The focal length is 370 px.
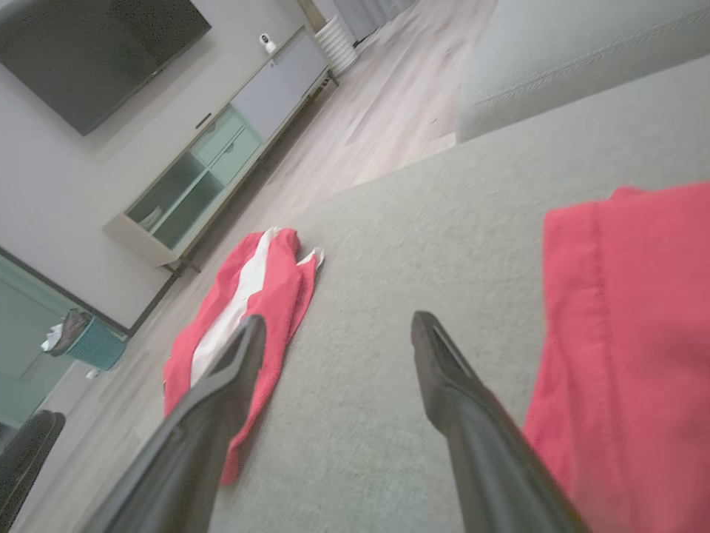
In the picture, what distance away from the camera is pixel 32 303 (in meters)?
1.974

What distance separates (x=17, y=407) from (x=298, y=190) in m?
2.050

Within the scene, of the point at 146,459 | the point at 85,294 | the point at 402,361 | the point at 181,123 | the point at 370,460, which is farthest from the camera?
the point at 181,123

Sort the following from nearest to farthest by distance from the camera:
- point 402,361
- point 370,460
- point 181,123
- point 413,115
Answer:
point 370,460 → point 402,361 → point 413,115 → point 181,123

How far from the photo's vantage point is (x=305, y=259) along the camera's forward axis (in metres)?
0.369

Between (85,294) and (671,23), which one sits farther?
(85,294)

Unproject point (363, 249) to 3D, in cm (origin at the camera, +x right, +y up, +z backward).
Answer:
(0.7, 1.4, -32.5)

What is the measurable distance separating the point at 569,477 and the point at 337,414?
0.447 ft

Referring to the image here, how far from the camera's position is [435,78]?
168.8cm

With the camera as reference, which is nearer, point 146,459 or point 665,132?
point 146,459

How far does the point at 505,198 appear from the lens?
0.828 feet

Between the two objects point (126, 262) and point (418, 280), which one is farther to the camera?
point (126, 262)

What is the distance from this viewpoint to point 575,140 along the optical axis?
0.838 feet

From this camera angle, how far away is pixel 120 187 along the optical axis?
2.100 metres

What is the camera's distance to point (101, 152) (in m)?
2.049

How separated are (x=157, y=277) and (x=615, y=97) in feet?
7.858

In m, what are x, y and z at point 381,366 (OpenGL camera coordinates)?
(0.016, -0.060, -0.218)

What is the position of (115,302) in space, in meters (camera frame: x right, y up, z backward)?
(-1.389, -0.205, -2.013)

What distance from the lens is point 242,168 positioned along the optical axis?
2319 millimetres

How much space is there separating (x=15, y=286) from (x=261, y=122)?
1747 millimetres

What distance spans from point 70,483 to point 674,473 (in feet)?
6.363

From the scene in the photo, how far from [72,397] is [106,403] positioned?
58.1 cm

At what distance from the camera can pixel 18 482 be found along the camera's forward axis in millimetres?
176
